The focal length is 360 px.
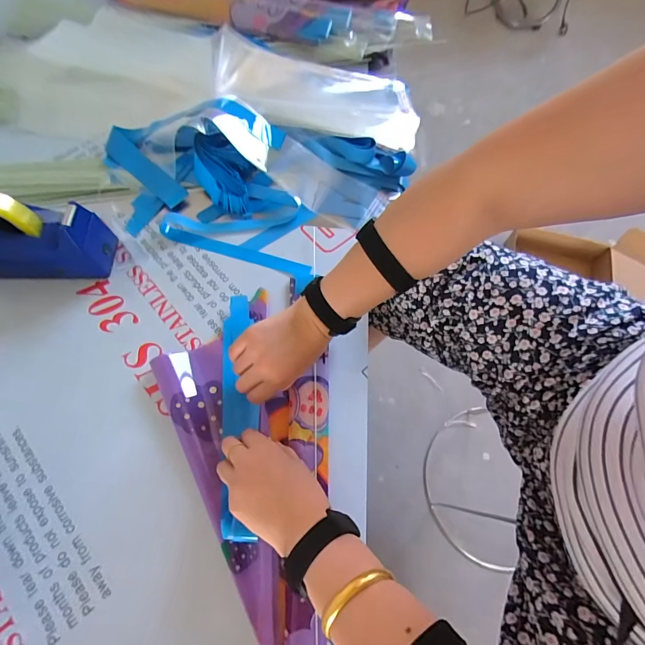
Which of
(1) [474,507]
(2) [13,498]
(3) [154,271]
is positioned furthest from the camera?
(1) [474,507]

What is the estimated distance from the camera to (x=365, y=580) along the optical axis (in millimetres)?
269

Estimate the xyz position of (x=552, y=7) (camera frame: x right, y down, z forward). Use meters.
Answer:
(1.124, -1.539, 1.772)

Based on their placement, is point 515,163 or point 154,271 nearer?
point 515,163

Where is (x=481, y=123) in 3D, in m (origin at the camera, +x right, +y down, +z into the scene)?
(0.635, -0.793, 1.446)

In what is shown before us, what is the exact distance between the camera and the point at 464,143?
1.444 metres

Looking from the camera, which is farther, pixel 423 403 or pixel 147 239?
pixel 423 403

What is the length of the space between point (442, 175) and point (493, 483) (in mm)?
807

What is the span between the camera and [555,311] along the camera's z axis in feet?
1.374

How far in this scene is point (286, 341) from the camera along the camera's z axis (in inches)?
15.74

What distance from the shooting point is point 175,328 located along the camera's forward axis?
50.2 cm

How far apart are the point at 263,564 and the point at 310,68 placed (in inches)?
30.47

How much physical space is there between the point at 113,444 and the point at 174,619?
20.5cm

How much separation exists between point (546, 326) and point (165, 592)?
0.521 metres

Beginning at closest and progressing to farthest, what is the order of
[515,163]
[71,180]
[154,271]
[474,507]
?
1. [515,163]
2. [154,271]
3. [71,180]
4. [474,507]

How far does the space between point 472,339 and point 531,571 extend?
260 millimetres

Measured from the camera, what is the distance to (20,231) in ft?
1.529

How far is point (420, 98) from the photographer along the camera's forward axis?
134.6 centimetres

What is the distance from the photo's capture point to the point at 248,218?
580mm

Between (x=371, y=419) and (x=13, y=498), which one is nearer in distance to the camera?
(x=13, y=498)

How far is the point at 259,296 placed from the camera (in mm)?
523

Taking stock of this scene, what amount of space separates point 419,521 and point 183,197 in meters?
0.861

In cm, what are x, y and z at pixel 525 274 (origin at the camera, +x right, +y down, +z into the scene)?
(24.8, -5.8, 44.3)
